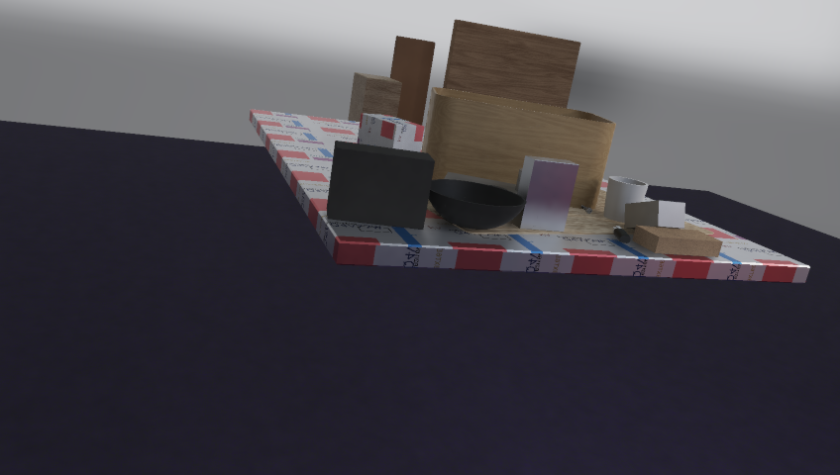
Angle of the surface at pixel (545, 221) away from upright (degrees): 0
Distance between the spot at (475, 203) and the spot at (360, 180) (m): 0.144
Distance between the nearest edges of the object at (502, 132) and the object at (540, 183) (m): 0.148
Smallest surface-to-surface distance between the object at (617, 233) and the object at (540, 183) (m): 0.076
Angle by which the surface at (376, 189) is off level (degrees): 90
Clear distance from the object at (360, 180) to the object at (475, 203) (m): 0.004
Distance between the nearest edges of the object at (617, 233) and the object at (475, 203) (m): 0.149
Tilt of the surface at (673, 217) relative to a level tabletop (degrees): 71
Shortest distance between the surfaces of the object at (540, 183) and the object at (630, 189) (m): 0.147
